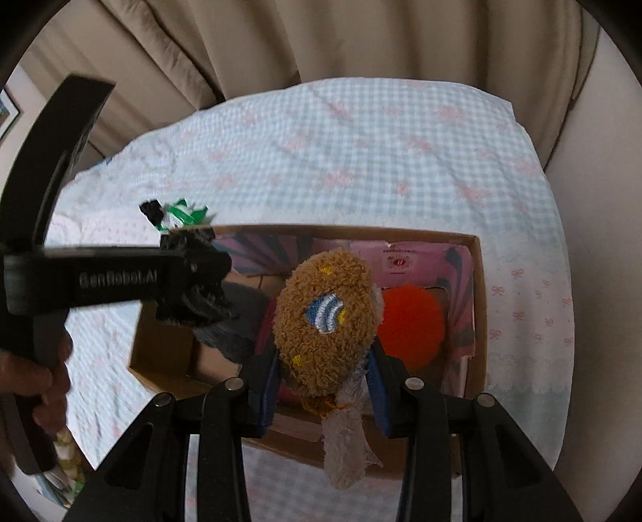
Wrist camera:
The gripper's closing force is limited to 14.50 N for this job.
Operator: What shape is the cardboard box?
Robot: Rectangular, with an open top
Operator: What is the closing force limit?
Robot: The closing force limit is 14.50 N.
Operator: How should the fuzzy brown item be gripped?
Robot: Gently, without squashing it
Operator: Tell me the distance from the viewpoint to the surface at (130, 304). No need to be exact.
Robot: 0.36 meters
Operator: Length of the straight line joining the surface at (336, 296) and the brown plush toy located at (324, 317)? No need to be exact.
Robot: 0.01 meters
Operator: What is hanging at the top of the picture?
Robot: It is a beige curtain.
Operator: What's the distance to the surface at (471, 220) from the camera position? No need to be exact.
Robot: 0.26 meters
